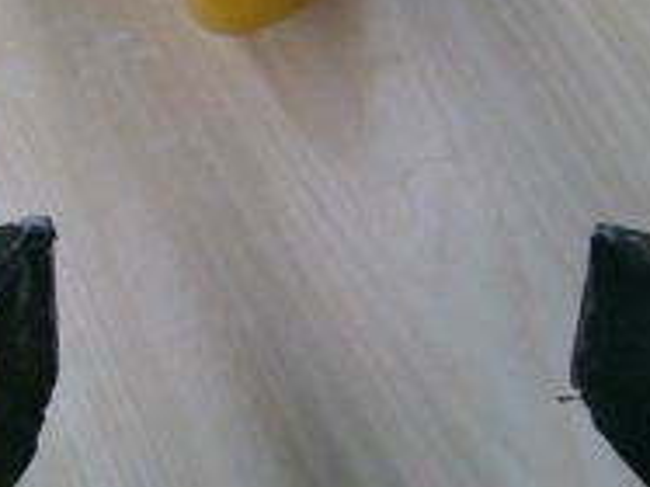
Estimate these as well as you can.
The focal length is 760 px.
### Say which is nearer to the lens: point (603, 332) or point (648, 1). Tell me briefly.
Point (603, 332) is nearer.

### is point (425, 154) further away than 11cm from cam
Yes

### How far is point (238, 394) from where the picture was taken? Tell me briefly.
Point (238, 394) sits about 18cm away.

### I want to know how far point (112, 165) is from the camera. Tell me briefly.
Around 20cm.

### How far away from the viewer does point (92, 370) sit? Tell me briefly.
Around 18cm.

### Compute the depth of point (439, 113) in camera coordinates. Tell me briefly.
Estimated at 21cm.

### Determine the distance from point (92, 370) to point (603, 332). Tell me briefly.
Close to 13cm.

